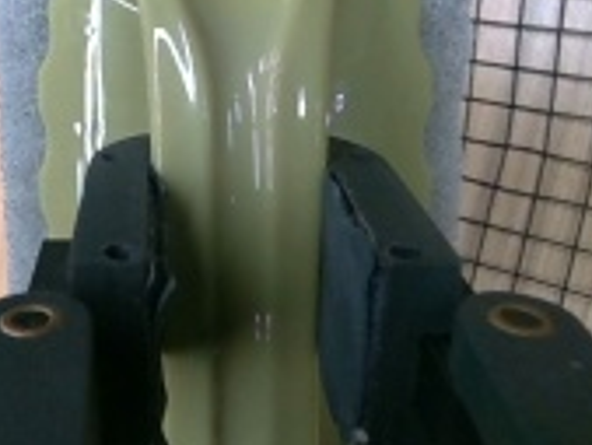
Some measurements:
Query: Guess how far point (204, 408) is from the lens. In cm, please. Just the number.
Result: 9.5
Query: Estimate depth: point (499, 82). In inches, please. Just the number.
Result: 10.1
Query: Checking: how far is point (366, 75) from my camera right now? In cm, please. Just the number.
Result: 10.7
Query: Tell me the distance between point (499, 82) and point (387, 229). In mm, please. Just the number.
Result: 187
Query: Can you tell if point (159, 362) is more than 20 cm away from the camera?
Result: No
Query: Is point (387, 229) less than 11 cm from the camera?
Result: Yes
